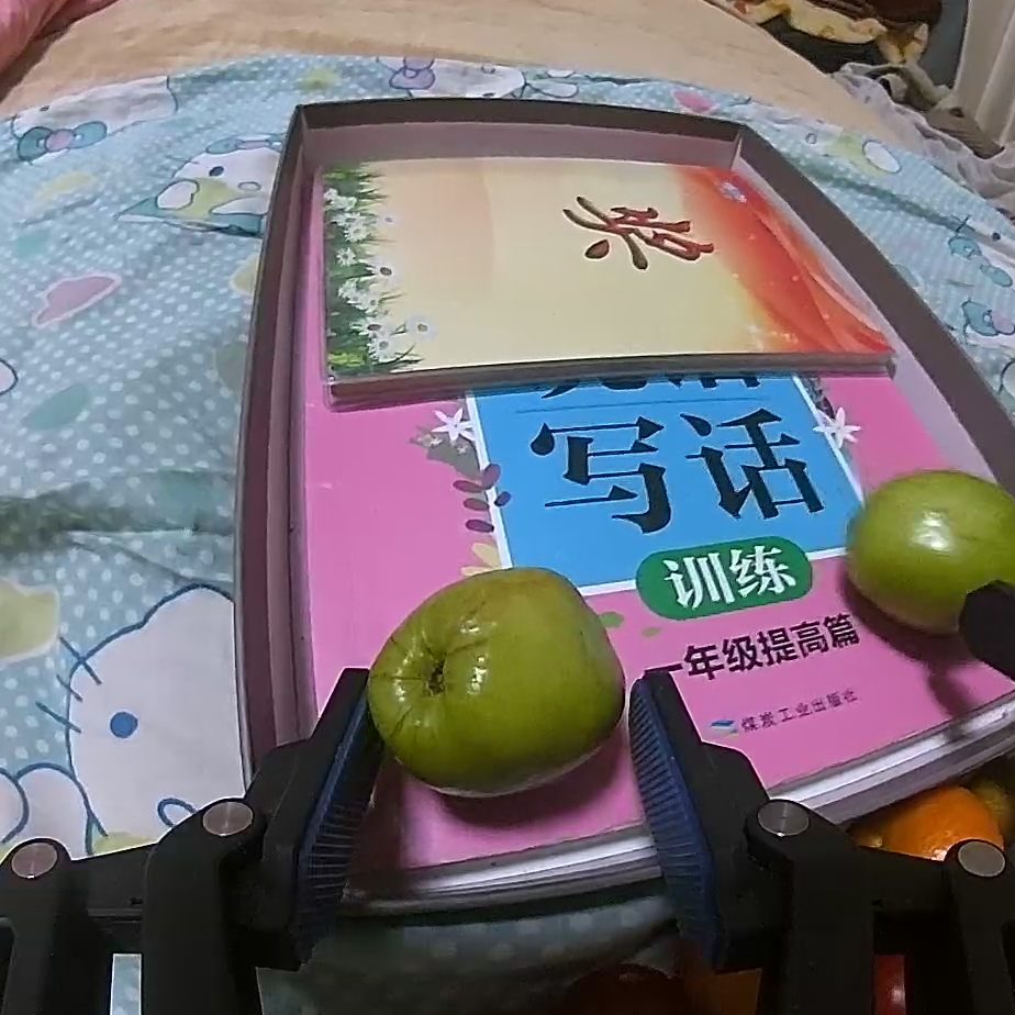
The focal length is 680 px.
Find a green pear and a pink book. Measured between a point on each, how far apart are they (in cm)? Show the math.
Green pear: at (500, 682), depth ≈ 9.6 cm
Pink book: at (694, 503), depth ≈ 18.1 cm
Offset in the image plane ≈ 5.8 cm
Depth offset = 18.1 - 9.6 = 8.5 cm
Straight-line distance = √(offset in the image plane² + depth offset²) = √(5.8² + 8.5²) = 10.3 cm
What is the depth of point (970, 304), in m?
0.261
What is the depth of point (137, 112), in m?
0.282
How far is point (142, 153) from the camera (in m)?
0.260
